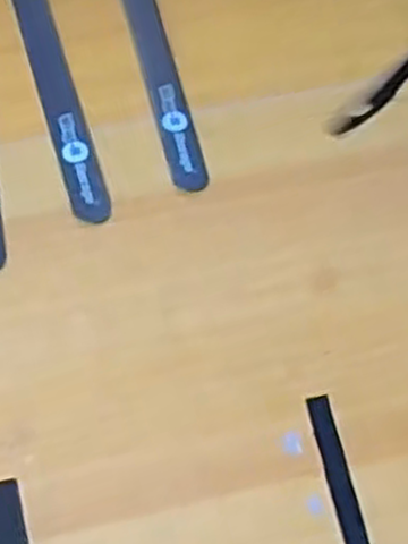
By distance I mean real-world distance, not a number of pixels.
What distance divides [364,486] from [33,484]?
0.14 m

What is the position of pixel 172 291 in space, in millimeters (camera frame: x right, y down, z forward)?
(-15, 9, 430)

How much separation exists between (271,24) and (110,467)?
0.962 feet

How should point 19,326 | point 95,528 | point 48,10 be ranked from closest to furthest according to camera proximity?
point 95,528
point 19,326
point 48,10

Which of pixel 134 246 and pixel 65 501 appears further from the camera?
pixel 134 246

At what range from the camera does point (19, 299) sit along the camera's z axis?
1.395 feet

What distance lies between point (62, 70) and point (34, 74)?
0.60 inches

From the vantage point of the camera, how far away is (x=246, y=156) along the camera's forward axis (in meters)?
0.46

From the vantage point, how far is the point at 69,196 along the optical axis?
447 millimetres

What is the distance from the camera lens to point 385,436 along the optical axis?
398 millimetres

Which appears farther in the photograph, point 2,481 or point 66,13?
point 66,13

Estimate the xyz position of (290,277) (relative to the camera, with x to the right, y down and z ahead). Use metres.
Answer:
(0.041, 0.002, 0.428)

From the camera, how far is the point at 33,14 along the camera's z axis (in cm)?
50.0

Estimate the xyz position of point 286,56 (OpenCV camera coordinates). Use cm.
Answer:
(5.0, -13.1, 54.3)

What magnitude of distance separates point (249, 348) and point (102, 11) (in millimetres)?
216

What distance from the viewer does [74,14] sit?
1.651 feet

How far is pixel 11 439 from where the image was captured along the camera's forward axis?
0.39 meters

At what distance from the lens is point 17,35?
0.49 meters

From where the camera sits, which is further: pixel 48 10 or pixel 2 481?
pixel 48 10

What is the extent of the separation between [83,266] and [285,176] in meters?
0.11

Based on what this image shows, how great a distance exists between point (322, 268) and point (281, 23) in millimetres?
191

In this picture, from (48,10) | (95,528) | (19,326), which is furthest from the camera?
(48,10)

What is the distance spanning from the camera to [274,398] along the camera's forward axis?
0.41 meters
